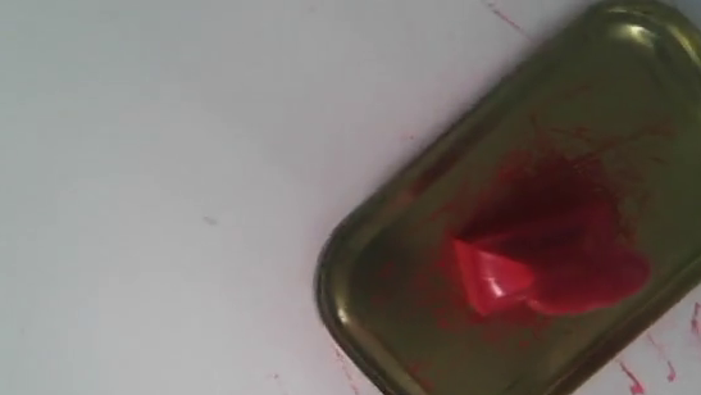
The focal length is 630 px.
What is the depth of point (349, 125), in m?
0.186
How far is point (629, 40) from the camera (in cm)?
18.6
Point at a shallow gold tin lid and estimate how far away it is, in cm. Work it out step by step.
Position in the image: (629, 89)
Opposite edges: (460, 120), (643, 330)
Size in the image = sqrt((643 - 460)**2 + (330 - 120)**2) = 279 px
Real size ~ 8.8 cm
Depth = focal length * real size / size in the image = 630 * 8.8 / 279 = 19.9 cm
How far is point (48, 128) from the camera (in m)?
0.182
